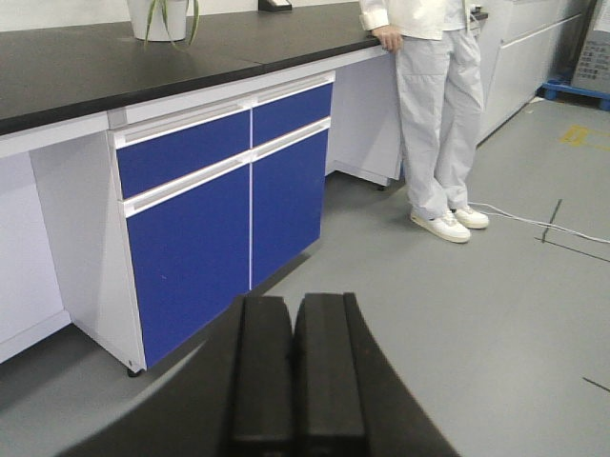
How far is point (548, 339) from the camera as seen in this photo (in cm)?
142.7

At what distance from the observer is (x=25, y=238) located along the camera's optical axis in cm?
117.3

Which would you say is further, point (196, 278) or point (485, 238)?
point (485, 238)

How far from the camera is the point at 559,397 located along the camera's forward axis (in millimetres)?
1230

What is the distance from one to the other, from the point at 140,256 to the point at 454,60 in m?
1.332

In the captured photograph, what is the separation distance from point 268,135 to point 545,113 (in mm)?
3222

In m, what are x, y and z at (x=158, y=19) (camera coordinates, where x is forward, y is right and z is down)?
(1.250, -0.357, -0.502)

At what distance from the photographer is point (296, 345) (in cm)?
10.3

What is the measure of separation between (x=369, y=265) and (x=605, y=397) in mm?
788

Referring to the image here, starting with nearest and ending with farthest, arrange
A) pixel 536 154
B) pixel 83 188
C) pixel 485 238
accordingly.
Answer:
pixel 83 188
pixel 485 238
pixel 536 154

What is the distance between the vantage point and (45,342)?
1352 millimetres

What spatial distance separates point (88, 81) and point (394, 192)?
5.462 ft

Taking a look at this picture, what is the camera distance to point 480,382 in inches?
49.75

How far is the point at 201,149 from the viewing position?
3.518 ft

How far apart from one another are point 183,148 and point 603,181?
95.25 inches

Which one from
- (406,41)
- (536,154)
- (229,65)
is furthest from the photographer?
(536,154)

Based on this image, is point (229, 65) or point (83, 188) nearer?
point (83, 188)

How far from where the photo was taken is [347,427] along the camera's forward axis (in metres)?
0.076

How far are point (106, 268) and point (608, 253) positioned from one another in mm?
1861

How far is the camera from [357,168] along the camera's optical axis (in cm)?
232.3

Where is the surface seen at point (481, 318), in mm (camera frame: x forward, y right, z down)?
(1497, 594, 347)

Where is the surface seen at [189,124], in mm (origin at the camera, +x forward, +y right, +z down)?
(1017, -226, -184)

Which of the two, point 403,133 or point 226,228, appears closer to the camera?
point 226,228
